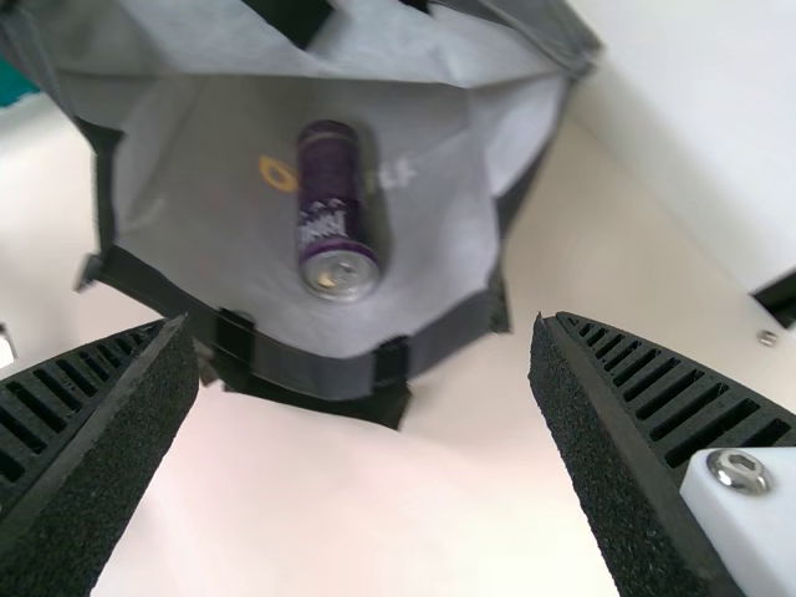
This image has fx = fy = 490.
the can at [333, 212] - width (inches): 1.9
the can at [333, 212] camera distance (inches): 13.4
